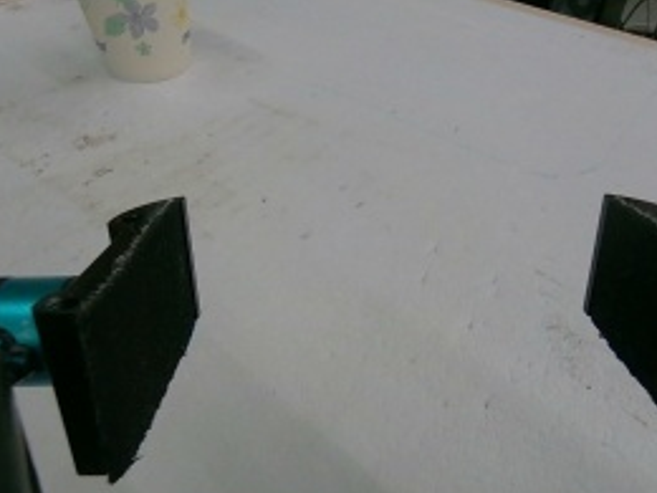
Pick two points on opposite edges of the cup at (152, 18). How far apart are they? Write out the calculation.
Real size ~ 5.6 cm
Edge pixels: (87, 18), (188, 18)
Size in the image = 188 - 87 = 101 px
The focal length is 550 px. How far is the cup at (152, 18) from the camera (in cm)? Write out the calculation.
Distance = focal length * real size / size in the image = 550 * 5.6 / 101 = 30.5 cm
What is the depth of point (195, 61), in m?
0.354
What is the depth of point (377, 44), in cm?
38.2
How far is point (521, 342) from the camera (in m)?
0.199
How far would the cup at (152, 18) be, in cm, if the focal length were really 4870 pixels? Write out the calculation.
Distance = focal length * real size / size in the image = 4870 * 5.6 / 101 = 270.0 cm
